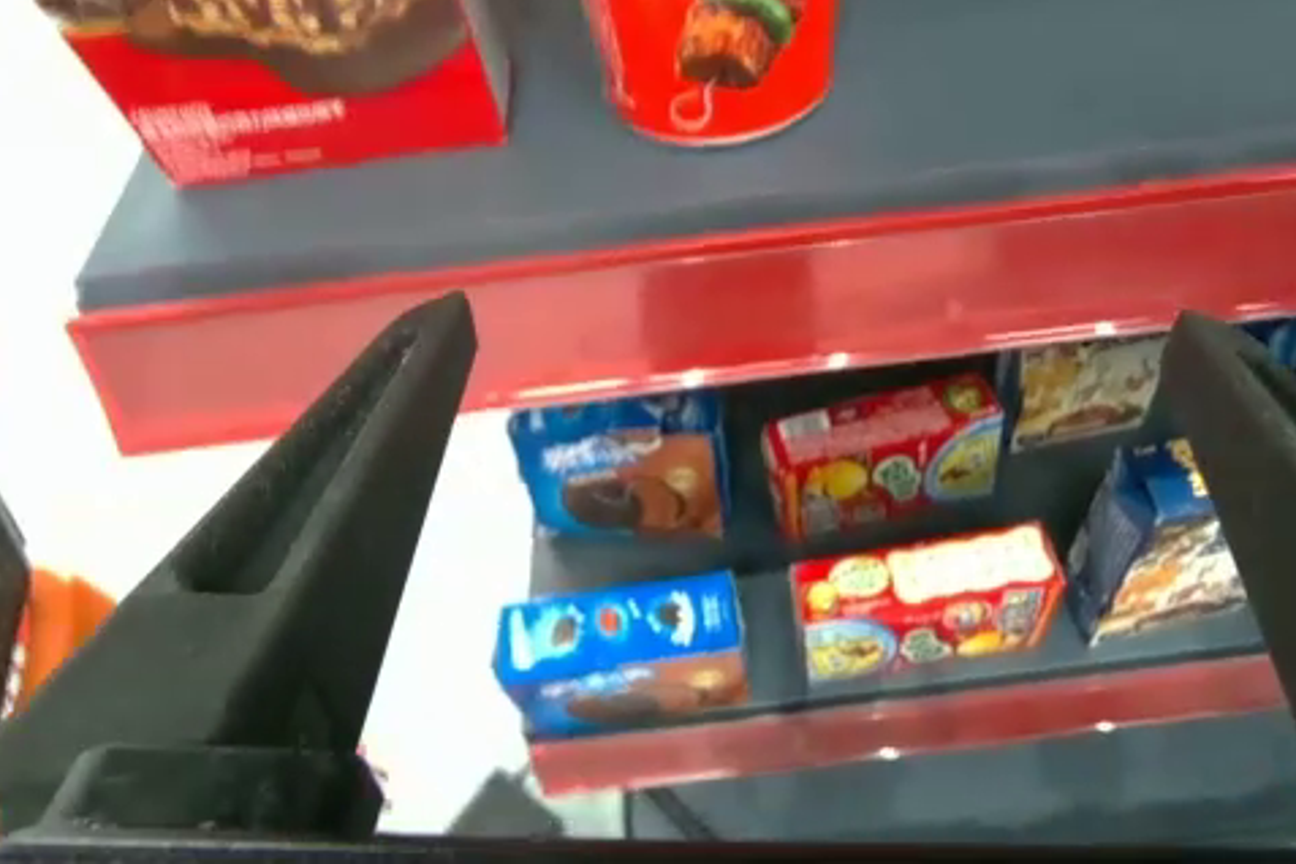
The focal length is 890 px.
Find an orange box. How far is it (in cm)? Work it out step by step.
Location: (930, 601)
Edge pixels: (803, 624), (1063, 579)
Apparent size = √((1063 - 803)² + (624 - 579)²) = 264 px
Real size ≈ 15.1 cm
Distance from the camera = focal length · real size / apparent size = 890 · 15.1 / 264 = 50.9 cm
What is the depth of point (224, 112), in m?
0.23
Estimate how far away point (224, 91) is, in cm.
22.8
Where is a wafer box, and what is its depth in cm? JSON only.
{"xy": [267, 12], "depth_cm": 21.4}
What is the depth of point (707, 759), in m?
0.55
